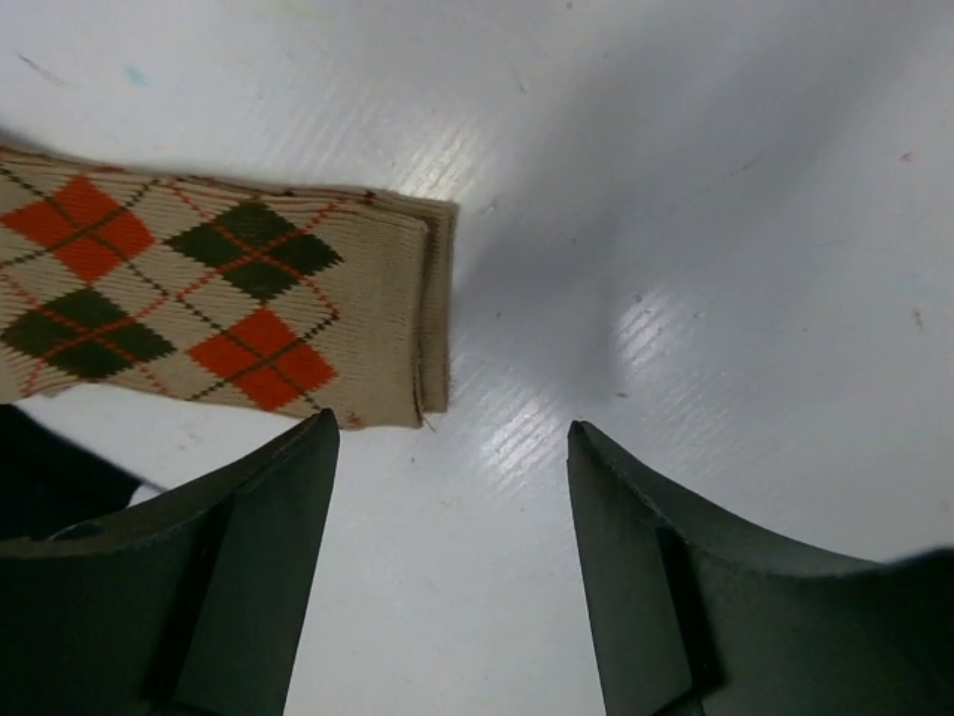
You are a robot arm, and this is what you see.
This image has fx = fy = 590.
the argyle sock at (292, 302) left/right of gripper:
left
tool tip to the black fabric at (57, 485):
188 mm
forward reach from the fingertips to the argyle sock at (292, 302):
58 mm
